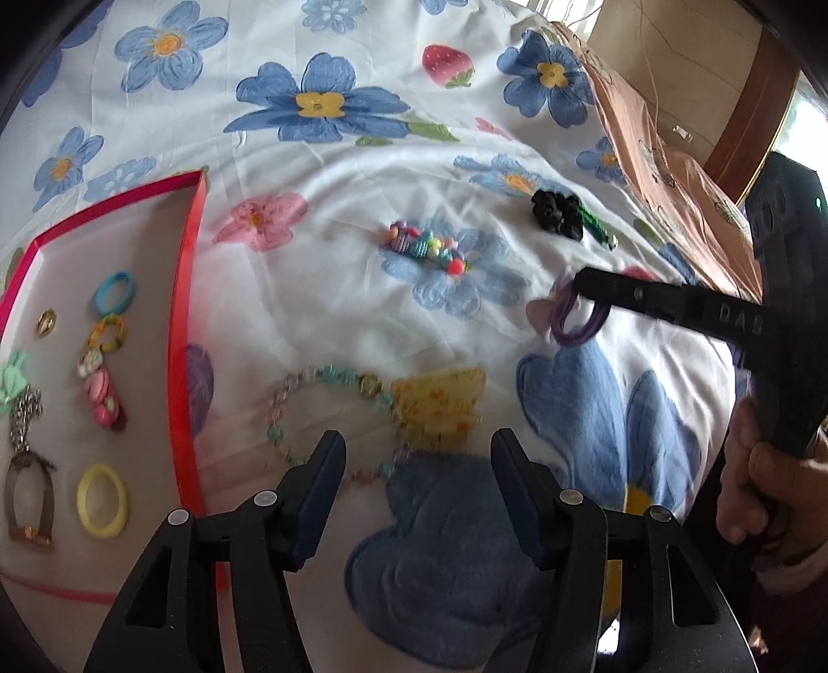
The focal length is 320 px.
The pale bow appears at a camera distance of 15 centimetres.
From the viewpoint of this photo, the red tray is 14 centimetres away.
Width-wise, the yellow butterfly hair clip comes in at 4 centimetres.
